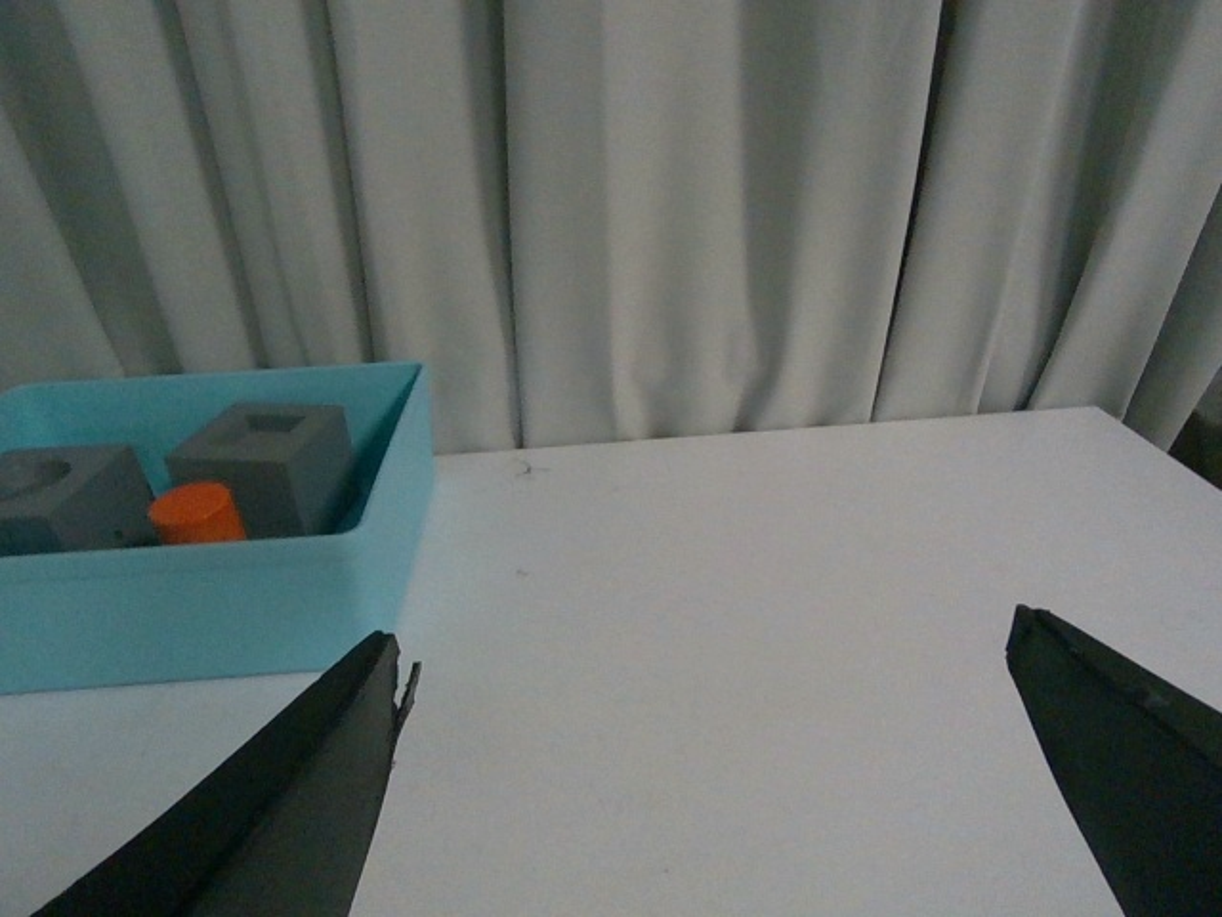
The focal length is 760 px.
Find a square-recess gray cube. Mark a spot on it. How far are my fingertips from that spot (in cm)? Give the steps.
Where the fingertips would meet: pixel (671, 638), depth ≈ 10.0 cm
Square-recess gray cube: pixel (281, 457), depth ≈ 50.8 cm
Ahead = object depth − fingertip depth = 50.8 − 10.0 = 40.8 cm
Right of the fingertips ≈ -22.9 cm
Down from the fingertips ≈ -2.9 cm
Straight-line distance = √(ahead² + right² + down²) = √(40.8² + (-22.9)² + (-2.9)²) = 46.9 cm
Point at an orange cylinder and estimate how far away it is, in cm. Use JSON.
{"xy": [193, 514], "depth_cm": 46.1}
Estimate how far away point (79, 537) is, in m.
0.48
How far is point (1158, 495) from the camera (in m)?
0.61
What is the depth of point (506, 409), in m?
0.68
